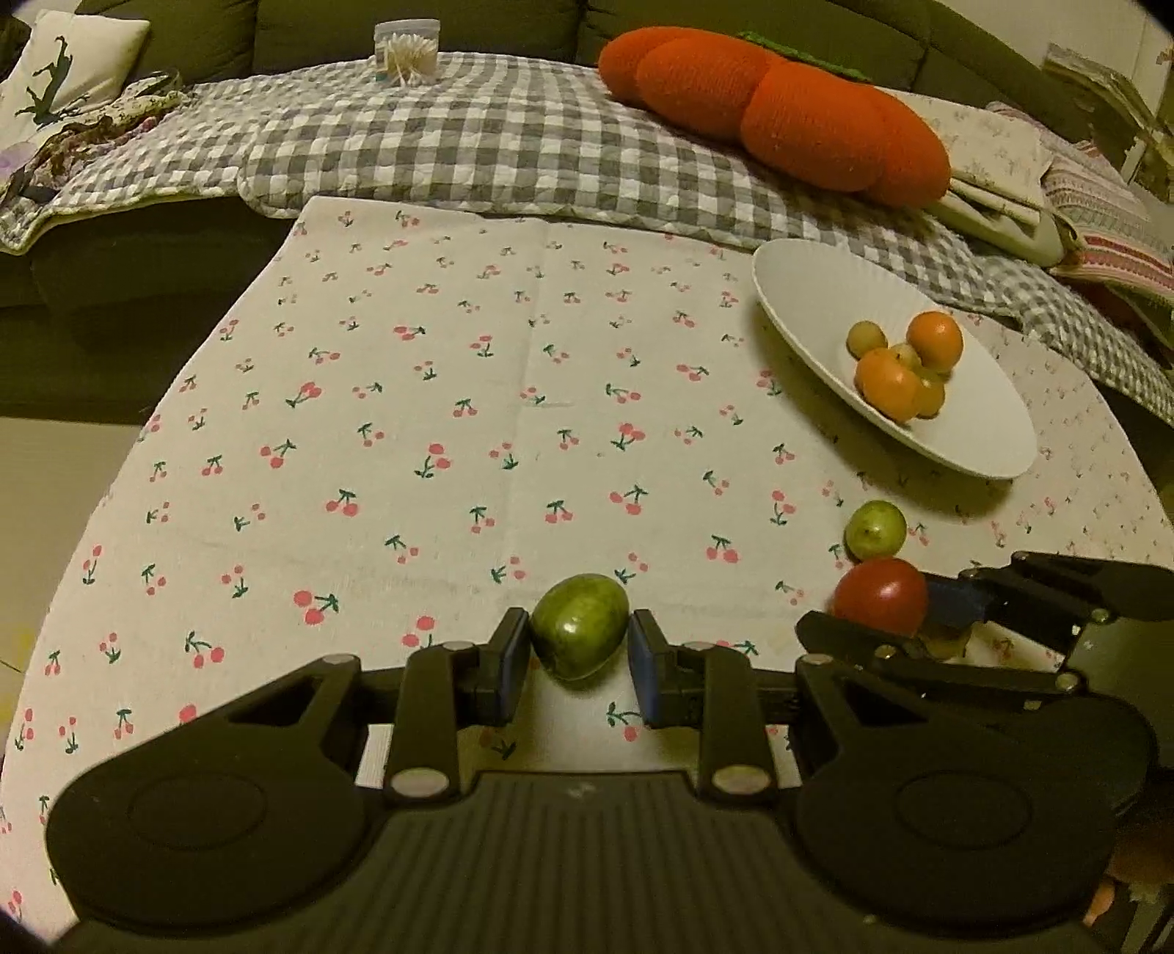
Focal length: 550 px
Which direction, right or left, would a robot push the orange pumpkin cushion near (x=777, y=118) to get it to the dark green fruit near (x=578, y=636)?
Left.
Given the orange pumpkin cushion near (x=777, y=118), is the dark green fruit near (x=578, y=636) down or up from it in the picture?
Down.
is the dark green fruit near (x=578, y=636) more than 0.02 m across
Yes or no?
Yes.
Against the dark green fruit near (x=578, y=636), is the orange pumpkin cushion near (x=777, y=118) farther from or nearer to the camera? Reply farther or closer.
Farther.
